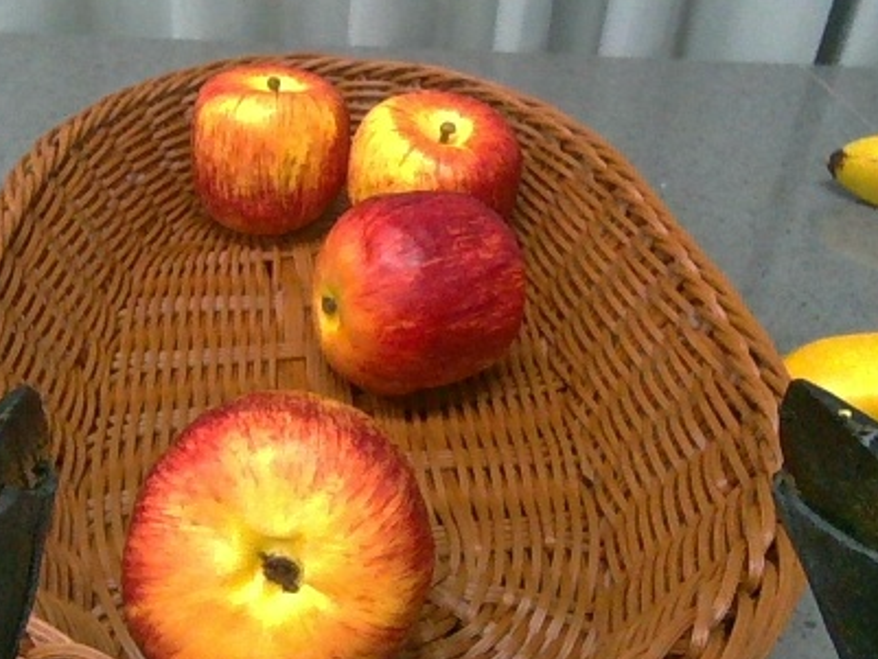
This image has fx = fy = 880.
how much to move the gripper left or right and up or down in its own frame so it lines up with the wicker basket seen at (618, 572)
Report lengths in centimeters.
7.3 centimeters to the right and 13.5 centimeters down
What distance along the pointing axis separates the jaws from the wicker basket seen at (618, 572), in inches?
approx. 3.1 inches
